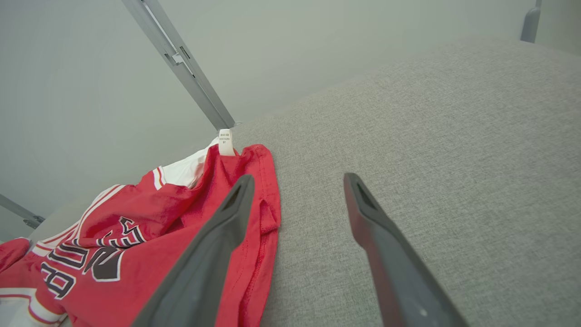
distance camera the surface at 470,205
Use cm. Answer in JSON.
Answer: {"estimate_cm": 16.6}
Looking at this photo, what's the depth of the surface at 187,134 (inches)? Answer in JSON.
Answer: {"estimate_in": 30.1}
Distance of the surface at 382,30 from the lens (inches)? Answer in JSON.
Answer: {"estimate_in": 23.8}
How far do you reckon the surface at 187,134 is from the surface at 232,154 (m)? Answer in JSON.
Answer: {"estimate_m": 0.580}
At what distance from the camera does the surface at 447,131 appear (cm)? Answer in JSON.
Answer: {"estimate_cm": 22.4}
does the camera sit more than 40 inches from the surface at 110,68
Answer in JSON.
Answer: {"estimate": false}
